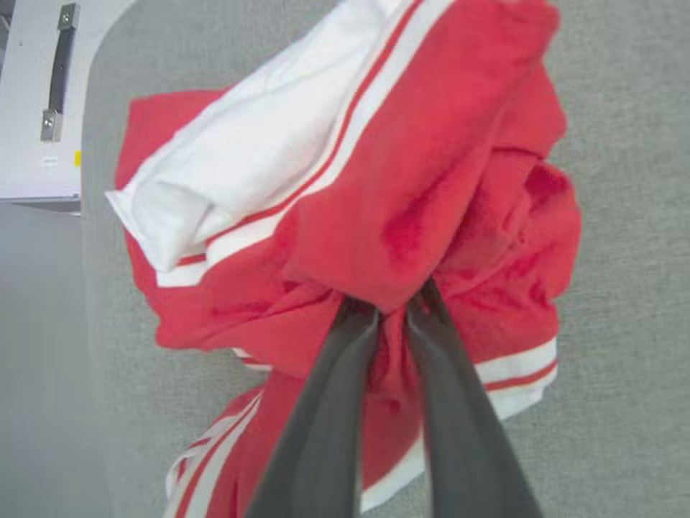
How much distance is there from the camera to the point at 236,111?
0.426ft

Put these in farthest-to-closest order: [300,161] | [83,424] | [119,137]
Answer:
[83,424]
[119,137]
[300,161]

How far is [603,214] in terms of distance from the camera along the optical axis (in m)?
0.131

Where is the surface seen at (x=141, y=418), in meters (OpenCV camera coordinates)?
(-0.112, 0.088, 0.204)

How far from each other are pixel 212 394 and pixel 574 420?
16.9 cm

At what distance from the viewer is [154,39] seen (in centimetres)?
22.2

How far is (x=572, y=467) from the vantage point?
13.4 cm

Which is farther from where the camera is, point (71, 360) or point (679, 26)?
point (71, 360)

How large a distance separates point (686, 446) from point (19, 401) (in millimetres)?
1027

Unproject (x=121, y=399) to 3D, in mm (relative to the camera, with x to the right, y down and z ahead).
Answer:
(-127, 80, 211)

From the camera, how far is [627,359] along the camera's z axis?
128 mm

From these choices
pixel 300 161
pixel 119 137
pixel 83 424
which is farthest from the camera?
pixel 83 424

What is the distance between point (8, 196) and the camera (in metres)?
0.507

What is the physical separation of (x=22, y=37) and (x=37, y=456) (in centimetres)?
76.0

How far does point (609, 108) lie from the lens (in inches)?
5.21

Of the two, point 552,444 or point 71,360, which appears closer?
point 552,444

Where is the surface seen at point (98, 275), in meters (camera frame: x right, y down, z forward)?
(-0.150, 0.010, 0.225)

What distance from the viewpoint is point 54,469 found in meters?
0.718

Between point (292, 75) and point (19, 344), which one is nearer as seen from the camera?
point (292, 75)

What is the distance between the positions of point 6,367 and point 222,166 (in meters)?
0.943

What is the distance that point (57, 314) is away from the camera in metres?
0.721

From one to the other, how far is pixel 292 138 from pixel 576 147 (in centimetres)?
11.6

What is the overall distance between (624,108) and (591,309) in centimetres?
8.5
